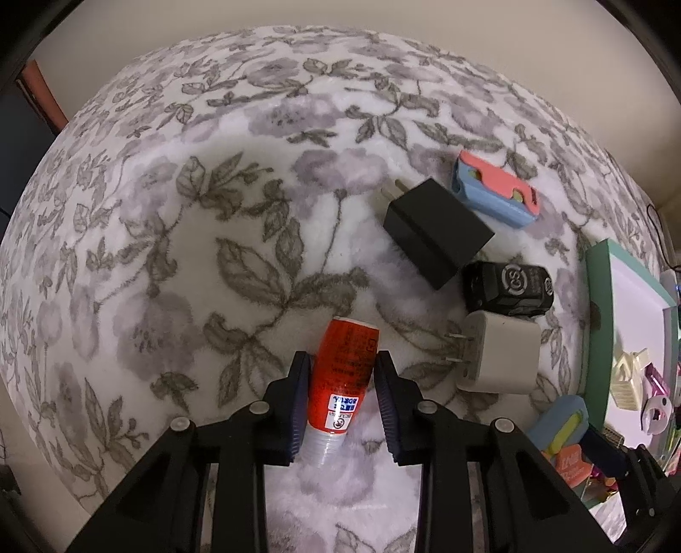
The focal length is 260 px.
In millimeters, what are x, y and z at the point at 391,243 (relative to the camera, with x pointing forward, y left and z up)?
(152, -31, 29)

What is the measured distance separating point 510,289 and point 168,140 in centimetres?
28.8

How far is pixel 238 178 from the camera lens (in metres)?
0.160

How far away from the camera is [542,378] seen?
0.436 feet

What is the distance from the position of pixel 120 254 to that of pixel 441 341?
0.230m

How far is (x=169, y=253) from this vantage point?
146 mm

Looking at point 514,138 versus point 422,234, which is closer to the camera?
point 422,234

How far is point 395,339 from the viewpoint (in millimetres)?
138

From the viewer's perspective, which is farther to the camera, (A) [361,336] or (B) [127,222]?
(B) [127,222]

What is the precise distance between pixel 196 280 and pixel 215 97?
0.672 feet

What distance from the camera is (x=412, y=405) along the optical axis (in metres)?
0.082

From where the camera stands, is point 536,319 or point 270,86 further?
point 270,86

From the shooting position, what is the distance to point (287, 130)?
0.174 metres

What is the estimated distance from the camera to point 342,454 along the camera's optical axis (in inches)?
4.75

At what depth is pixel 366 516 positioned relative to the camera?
110 mm

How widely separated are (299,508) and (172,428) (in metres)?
0.098

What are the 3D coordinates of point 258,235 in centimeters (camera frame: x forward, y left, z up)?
(15.0, 4.9, 3.4)

